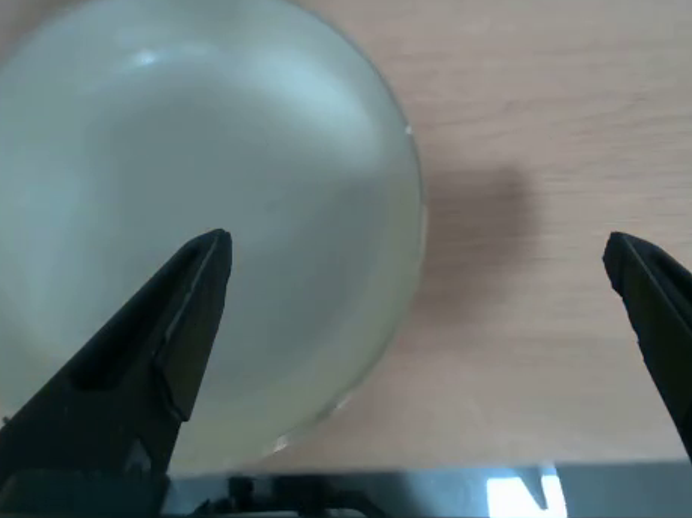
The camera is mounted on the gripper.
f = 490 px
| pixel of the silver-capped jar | silver-capped jar not visible |
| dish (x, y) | (163, 213) |
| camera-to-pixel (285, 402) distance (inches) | 6 |
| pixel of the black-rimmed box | black-rimmed box not visible |
